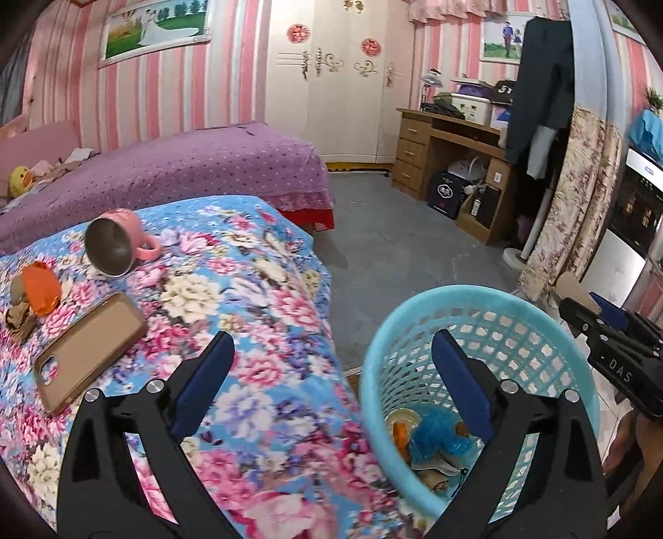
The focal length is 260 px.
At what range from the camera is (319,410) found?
14.7 centimetres

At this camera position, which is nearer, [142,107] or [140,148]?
[140,148]

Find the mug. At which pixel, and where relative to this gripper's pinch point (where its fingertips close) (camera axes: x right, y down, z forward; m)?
[118,245], offset (-0.284, -0.060, 0.123)

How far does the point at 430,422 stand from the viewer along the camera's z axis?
0.947ft

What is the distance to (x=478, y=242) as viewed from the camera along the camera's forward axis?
1.473 m

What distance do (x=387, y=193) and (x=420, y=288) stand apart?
4.048ft

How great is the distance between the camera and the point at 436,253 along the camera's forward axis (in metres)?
1.315

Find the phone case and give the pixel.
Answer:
(86, 348)

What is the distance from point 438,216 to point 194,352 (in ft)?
6.177

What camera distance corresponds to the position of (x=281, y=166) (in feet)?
3.041

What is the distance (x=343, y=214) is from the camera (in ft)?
5.331

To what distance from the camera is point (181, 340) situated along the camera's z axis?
179 millimetres

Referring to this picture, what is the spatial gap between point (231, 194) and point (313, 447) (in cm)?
94.3

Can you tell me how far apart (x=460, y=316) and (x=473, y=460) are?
0.726ft

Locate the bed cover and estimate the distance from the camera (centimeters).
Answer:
[257, 290], 23.1 centimeters

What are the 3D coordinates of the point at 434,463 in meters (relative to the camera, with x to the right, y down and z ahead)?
(0.143, 0.275, 0.252)

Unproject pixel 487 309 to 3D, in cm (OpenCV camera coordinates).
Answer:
(18.2, 5.3, 25.5)

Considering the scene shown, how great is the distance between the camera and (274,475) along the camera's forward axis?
0.349 ft

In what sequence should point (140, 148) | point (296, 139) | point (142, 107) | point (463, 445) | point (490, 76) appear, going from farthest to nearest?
point (142, 107), point (490, 76), point (140, 148), point (296, 139), point (463, 445)

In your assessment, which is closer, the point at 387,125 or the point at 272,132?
the point at 272,132
